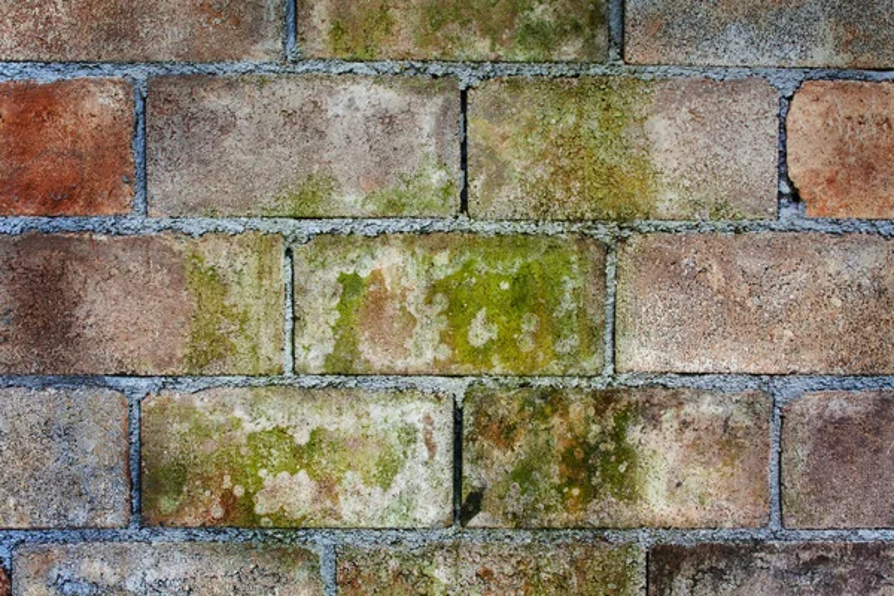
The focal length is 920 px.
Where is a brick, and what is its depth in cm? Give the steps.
Location: (304, 146)
Opposite edges: (149, 146), (459, 146)
Span in pixels = 459 - 149 = 310 px
Actual span ≈ 21.5 cm
Distance = focal length · actual span / span in pixels = 920 · 21.5 / 310 = 63.8 cm
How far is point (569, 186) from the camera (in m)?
0.642
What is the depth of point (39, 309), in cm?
64.3
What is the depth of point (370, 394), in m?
0.646
